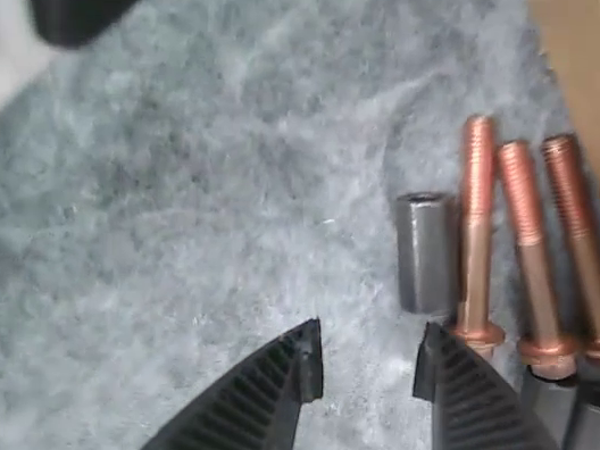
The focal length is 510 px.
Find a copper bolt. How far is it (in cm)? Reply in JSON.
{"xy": [551, 351], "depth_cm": 16.1}
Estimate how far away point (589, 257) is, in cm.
16.0
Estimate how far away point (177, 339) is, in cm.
17.2
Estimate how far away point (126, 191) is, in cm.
15.9
